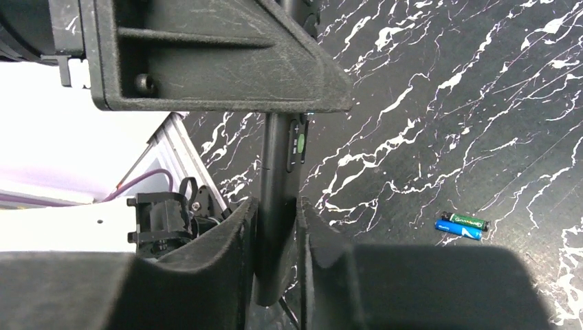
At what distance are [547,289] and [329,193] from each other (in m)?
0.238

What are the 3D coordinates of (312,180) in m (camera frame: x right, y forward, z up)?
(0.029, 0.424, -0.018)

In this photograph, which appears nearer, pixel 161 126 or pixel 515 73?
pixel 515 73

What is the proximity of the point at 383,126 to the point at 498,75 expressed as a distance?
138 mm

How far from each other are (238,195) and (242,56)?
0.401m

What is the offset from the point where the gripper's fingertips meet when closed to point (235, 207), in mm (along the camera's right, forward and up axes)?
(-84, 335, -47)

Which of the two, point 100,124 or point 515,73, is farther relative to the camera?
point 100,124

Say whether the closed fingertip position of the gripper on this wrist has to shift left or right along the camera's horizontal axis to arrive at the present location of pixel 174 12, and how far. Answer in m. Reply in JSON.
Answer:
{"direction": "left", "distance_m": 0.032}

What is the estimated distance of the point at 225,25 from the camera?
3.99 inches

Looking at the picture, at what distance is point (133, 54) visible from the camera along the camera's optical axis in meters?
0.097

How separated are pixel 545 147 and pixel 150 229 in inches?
17.32

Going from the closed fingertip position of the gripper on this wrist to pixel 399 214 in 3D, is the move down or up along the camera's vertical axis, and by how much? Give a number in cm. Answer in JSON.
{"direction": "down", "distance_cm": 3.7}

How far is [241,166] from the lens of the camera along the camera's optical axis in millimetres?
504

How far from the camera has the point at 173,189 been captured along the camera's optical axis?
580 millimetres

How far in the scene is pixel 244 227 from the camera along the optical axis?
0.103m

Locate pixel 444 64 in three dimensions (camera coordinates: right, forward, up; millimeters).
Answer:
(193, 375, 131)

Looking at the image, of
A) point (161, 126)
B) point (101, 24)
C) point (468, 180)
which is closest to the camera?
point (101, 24)

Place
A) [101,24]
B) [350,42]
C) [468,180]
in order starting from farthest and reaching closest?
[350,42] > [468,180] > [101,24]

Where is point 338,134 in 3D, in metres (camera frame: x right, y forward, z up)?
(0.066, 0.424, 0.048)

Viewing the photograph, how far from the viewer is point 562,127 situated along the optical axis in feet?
0.960

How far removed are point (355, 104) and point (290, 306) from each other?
288mm

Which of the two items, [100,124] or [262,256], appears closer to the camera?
[262,256]

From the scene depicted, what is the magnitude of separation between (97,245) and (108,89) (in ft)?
0.993

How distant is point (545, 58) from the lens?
31.8cm

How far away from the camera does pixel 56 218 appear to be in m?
0.323

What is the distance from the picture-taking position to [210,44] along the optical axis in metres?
0.101

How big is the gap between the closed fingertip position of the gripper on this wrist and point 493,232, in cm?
26.0
